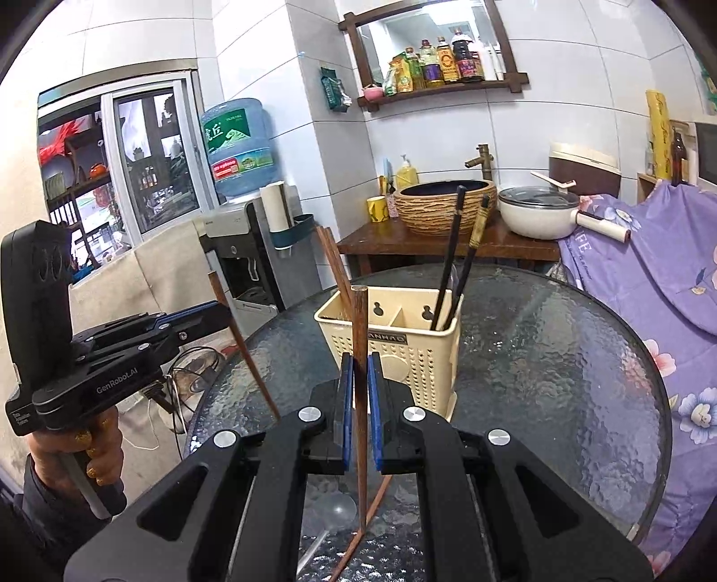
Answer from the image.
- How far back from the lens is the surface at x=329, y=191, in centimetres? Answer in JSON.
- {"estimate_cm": 100.9}
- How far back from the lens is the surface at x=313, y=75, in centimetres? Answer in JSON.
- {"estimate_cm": 83.7}
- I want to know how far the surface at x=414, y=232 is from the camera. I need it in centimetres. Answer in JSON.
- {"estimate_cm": 95.7}
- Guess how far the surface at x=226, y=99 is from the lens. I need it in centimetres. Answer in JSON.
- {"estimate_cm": 99.7}
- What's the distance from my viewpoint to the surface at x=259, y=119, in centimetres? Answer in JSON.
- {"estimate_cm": 87.5}
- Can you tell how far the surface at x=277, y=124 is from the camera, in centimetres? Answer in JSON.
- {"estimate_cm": 95.1}
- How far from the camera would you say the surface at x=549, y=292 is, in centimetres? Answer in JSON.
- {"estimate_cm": 47.6}
